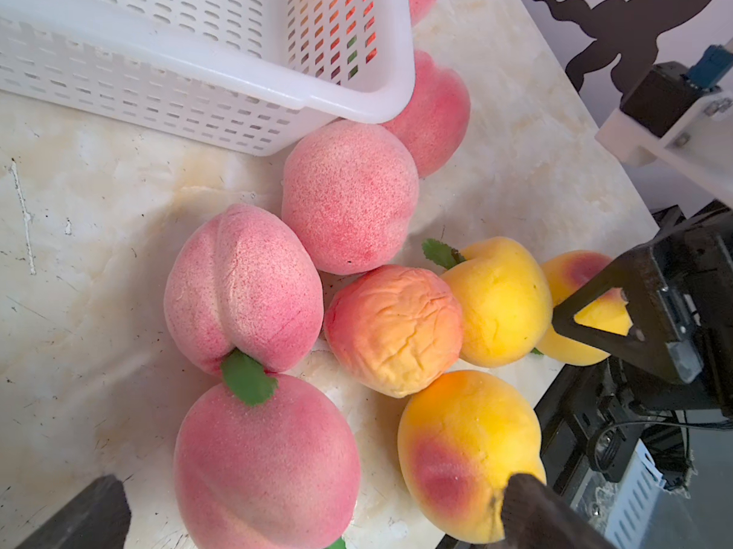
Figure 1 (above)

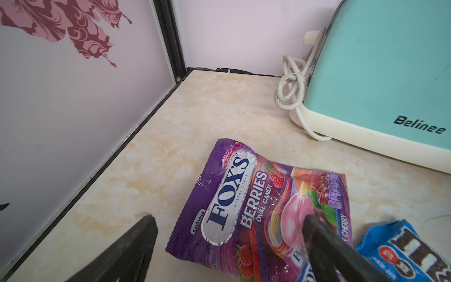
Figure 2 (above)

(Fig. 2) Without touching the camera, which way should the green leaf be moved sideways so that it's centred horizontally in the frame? left
